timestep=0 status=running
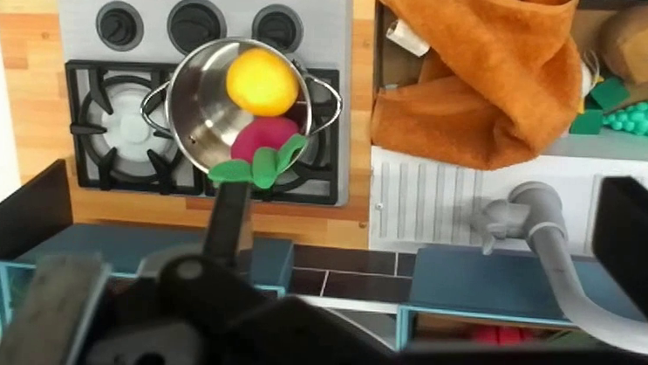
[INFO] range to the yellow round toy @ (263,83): 52.8 centimetres
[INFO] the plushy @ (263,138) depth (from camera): 54.8 centimetres
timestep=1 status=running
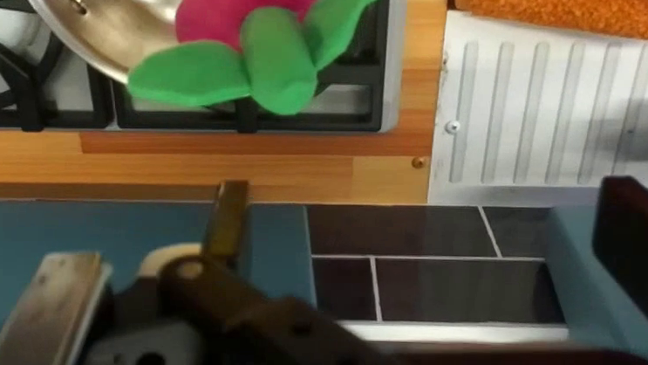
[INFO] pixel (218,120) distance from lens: 33.2 centimetres
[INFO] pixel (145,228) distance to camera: 29.9 centimetres
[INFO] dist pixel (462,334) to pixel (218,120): 15.9 centimetres
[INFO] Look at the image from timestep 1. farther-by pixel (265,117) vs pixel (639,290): 17.9 centimetres
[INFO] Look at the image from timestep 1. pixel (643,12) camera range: 27.1 centimetres
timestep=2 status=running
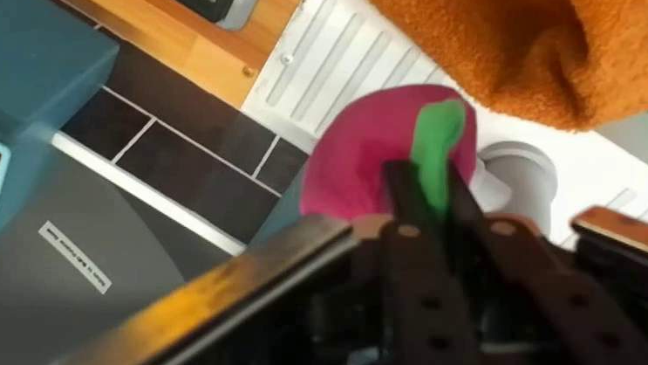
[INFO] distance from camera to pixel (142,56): 38.3 centimetres
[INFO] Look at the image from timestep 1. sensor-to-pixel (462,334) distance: 28.4 centimetres
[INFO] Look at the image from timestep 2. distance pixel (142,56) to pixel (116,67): 2.1 centimetres
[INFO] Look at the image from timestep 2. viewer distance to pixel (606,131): 34.1 centimetres
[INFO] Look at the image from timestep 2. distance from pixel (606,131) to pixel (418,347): 29.2 centimetres
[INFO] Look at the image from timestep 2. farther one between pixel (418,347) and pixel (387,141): pixel (387,141)
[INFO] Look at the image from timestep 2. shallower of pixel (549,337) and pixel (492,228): pixel (549,337)
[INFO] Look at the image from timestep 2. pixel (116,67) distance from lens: 36.7 centimetres
